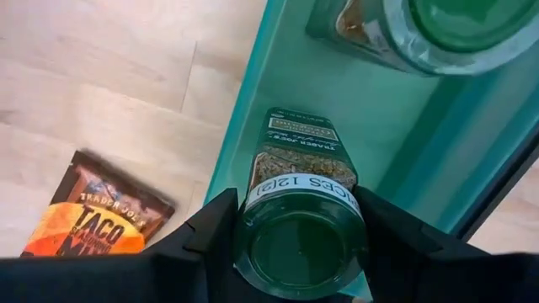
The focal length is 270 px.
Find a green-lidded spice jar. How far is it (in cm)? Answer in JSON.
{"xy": [300, 236], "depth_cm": 8.3}
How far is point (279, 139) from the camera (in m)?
0.119
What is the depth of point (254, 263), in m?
0.088
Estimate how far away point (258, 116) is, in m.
0.181
